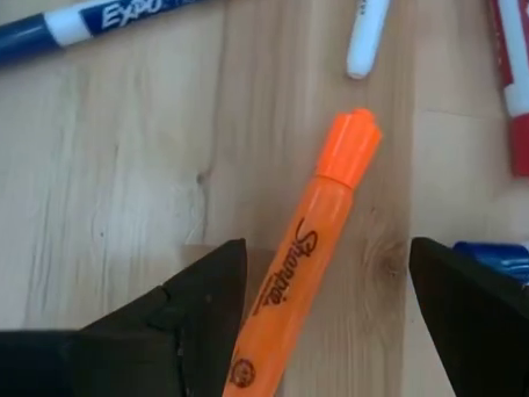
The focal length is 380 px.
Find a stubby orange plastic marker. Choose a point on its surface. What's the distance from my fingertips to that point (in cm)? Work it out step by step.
Where the fingertips would meet: at (333, 257), depth ≈ 11.0 cm
Stubby orange plastic marker: at (268, 334), depth ≈ 11.7 cm
Forward = object depth - fingertip depth = 11.7 - 11.0 = 0.7 cm
Right of the fingertips ≈ -1.9 cm
Down from the fingertips ≈ 2.5 cm
Straight-line distance = sqrt(forward^2 + right^2 + down^2) = sqrt(0.7^2 + (-1.9)^2 + 2.5^2) = 3.2 cm
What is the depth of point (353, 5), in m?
0.149
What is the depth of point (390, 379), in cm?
13.6
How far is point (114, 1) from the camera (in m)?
0.126
